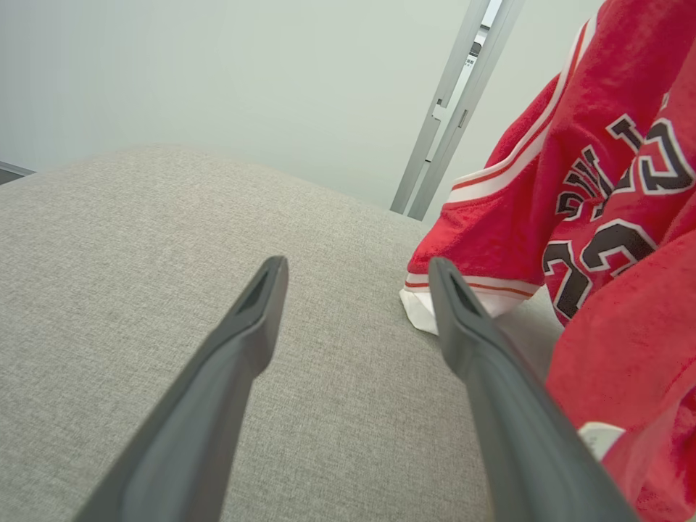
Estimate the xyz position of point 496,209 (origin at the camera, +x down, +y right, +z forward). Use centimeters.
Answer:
(-3.6, 10.2, 24.1)

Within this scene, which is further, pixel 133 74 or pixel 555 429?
pixel 133 74

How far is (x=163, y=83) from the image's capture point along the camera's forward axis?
0.706m

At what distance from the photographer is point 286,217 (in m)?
0.379

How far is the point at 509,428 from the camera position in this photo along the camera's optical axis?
6.2 cm

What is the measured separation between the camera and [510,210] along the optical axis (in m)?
0.242

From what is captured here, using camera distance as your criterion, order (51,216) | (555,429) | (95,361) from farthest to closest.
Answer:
(51,216)
(95,361)
(555,429)

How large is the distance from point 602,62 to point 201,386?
0.804 ft

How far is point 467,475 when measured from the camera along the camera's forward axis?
20.7cm

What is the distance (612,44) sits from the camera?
18.0 cm

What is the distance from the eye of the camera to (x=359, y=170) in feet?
2.497

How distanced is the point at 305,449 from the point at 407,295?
151 mm

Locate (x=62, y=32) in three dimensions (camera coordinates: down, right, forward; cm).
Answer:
(-46.1, -57.7, 66.7)

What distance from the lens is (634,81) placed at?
0.581 ft

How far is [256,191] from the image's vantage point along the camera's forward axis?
41.4 cm

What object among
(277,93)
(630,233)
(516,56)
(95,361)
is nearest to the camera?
(630,233)

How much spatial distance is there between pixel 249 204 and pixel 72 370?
0.228 meters

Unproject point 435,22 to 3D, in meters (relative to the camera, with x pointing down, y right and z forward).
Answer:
(-0.425, 0.156, 0.607)

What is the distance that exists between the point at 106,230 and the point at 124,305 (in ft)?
0.303

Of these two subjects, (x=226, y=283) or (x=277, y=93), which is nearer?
(x=226, y=283)

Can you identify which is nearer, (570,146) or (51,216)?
(570,146)

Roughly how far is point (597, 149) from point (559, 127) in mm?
25
